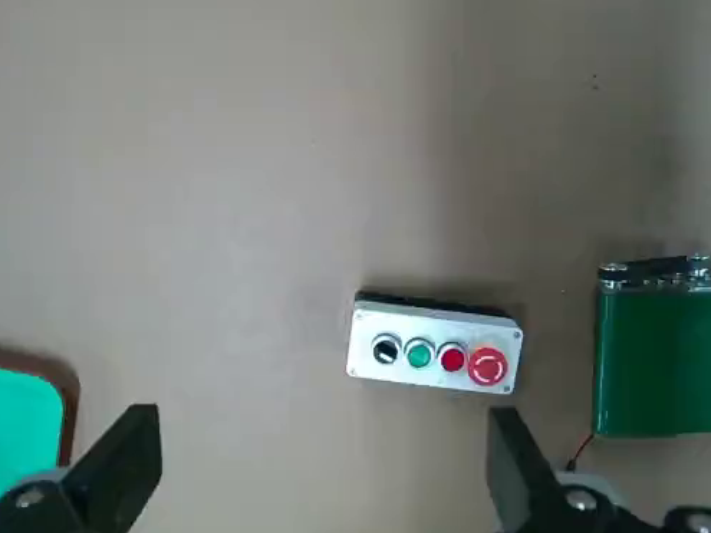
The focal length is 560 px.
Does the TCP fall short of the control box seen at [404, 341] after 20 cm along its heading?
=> yes
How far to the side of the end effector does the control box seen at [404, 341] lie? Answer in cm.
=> right: 4.9 cm
